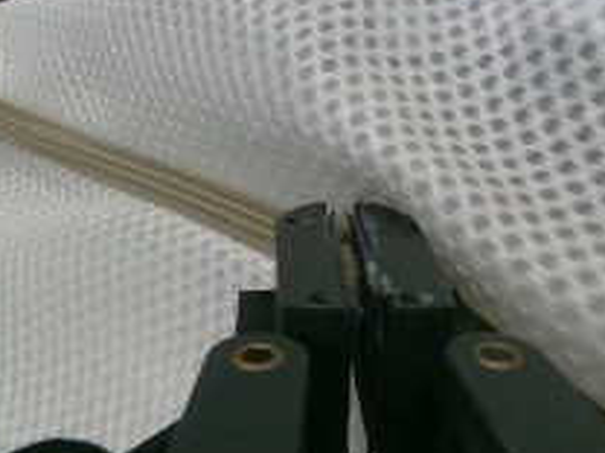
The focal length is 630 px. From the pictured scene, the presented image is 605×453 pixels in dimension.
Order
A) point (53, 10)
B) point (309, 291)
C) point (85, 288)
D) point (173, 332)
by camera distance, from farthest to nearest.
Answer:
point (53, 10)
point (85, 288)
point (173, 332)
point (309, 291)

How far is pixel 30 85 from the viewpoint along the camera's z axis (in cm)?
17.1

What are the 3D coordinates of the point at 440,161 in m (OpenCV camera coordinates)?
(0.021, -0.010, 0.096)

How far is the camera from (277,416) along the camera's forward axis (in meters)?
0.060

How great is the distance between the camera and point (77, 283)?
15.1 centimetres

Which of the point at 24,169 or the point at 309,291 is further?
the point at 24,169

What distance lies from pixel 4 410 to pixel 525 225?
133 mm

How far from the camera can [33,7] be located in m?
0.175

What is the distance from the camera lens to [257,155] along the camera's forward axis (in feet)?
0.381

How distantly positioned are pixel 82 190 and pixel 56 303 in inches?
1.21

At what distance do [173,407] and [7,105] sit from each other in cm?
10.2

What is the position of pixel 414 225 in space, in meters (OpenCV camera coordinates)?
(0.017, 0.000, 0.094)

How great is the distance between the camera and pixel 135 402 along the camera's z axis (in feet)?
0.420

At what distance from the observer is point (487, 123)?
9.8 cm

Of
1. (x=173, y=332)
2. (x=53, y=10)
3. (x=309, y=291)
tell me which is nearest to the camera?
(x=309, y=291)

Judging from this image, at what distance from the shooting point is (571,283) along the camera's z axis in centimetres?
8.4

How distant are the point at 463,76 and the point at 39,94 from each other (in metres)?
0.119

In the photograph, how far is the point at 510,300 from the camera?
8.7 cm

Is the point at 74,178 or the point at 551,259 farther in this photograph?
the point at 74,178

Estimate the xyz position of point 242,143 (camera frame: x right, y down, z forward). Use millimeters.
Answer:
(-11, -15, 118)

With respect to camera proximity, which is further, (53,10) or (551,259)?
(53,10)

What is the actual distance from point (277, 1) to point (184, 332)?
0.214 ft

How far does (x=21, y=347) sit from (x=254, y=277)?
0.077 metres
